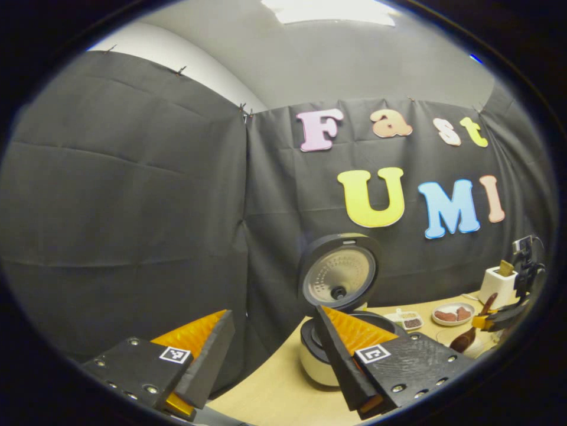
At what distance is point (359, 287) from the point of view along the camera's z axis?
488 millimetres

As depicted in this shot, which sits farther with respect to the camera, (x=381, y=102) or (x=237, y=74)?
(x=237, y=74)

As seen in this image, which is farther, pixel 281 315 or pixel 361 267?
pixel 281 315

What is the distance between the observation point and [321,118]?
110.8 centimetres

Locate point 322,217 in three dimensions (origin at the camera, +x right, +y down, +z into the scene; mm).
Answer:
(202, 26, 953)

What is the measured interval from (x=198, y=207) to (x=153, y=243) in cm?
29.6

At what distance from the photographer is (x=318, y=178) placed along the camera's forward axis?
100.8 centimetres

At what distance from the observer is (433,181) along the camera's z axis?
78.1cm

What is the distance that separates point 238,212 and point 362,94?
9.561ft

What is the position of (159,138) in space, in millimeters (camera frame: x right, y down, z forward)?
(-527, -366, 625)

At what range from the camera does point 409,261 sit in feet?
2.520

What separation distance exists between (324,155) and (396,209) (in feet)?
1.725

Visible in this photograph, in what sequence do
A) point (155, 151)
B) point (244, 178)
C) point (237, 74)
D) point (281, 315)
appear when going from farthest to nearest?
point (237, 74)
point (244, 178)
point (281, 315)
point (155, 151)

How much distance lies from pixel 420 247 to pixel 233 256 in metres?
0.986

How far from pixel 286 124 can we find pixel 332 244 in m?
1.056

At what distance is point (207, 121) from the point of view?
0.907m

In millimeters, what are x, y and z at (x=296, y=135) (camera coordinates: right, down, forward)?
(90, -563, 1121)

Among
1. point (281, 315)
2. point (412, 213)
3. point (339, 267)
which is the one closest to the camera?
point (339, 267)

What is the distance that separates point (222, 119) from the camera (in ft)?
3.405

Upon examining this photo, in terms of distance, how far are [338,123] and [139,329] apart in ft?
5.182

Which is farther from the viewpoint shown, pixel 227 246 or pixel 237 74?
pixel 237 74

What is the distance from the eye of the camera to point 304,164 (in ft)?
3.460

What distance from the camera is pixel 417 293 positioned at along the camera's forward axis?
712mm
